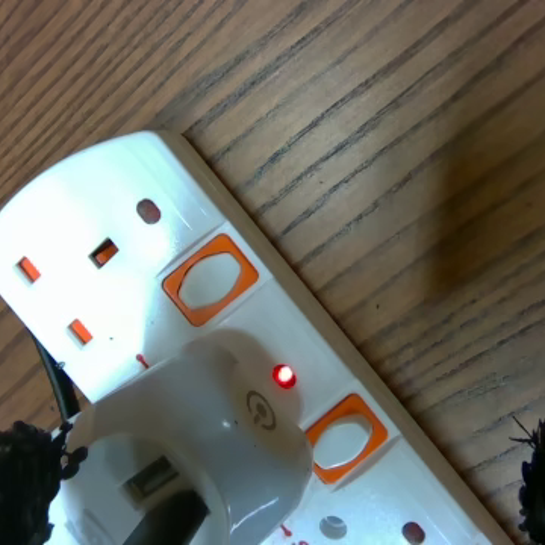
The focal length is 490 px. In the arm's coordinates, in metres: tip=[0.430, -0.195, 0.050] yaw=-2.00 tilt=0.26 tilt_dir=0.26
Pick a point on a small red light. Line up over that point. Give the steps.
Small red light: at (283, 377)
Spot straight below the gripper: (321, 375)
Error right in the image ≈ -0.009 m
Error up in the image ≈ 0.000 m
Image right, in the arm's axes = (cos(yaw), sin(yaw)) = (cos(-2.00), sin(-2.00)) = (-0.416, -0.909)
Image up, in the arm's axes = (-sin(yaw), cos(yaw)) = (0.909, -0.416)
Move = error right * image right + error up * image up = -0.009 * (-0.416, -0.909) + 0.000 * (0.909, -0.416) = (0.004, 0.008) m
New position = tip + move = (0.430, -0.195) + (0.004, 0.008) = (0.434, -0.187) m
Distance to move = sqrt(0.004^2 + 0.008^2) = 0.009 m
Lined up to begin with (within 0.02 m)? 0.009 < 0.02, so yes
